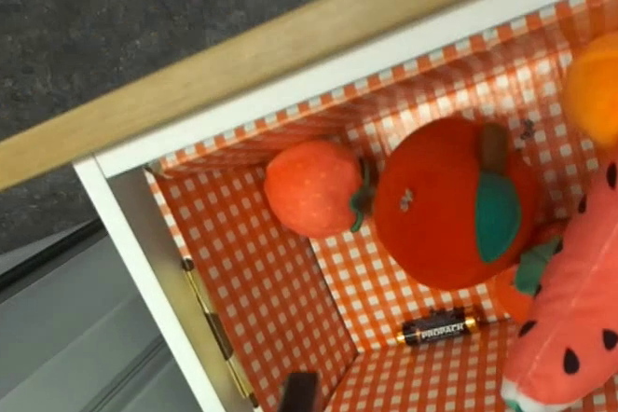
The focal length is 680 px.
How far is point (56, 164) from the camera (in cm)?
29.2
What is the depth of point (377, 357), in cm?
41.9
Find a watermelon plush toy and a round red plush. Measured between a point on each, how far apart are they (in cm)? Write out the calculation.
Watermelon plush toy: at (612, 276), depth ≈ 27.4 cm
Round red plush: at (314, 171), depth ≈ 34.8 cm
Gap in the image plane ≈ 13.7 cm
Depth gap = 34.8 − 27.4 = 7.4 cm
Straight-line distance = √(gap in the image plane² + depth gap²) = √(13.7² + 7.4²) = 15.6 cm
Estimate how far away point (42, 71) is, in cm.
122.8
